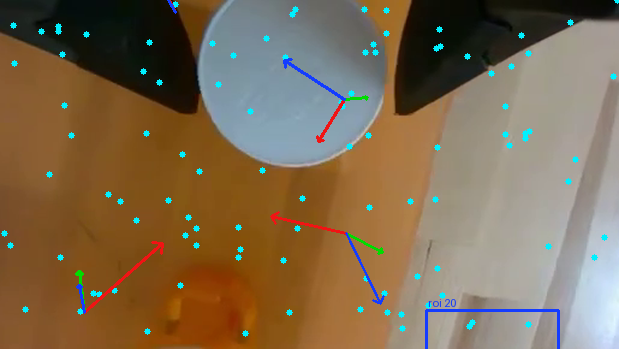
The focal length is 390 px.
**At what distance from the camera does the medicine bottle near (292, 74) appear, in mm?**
The range from the camera to the medicine bottle near (292, 74) is 98 mm.

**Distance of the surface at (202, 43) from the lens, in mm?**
The range from the camera to the surface at (202, 43) is 94 mm.

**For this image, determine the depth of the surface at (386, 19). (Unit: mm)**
Looking through the camera, the surface at (386, 19) is about 165 mm away.

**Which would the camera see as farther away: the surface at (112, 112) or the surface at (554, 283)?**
Of the pair the surface at (112, 112) and the surface at (554, 283), the one farther out is the surface at (554, 283).

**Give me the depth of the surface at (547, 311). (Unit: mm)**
The image puts the surface at (547, 311) at a depth of 202 mm.

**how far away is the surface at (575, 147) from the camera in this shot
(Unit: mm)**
The distance between the lens and the surface at (575, 147) is 188 mm.

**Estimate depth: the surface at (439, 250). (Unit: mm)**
The surface at (439, 250) appears at a camera distance of 189 mm.

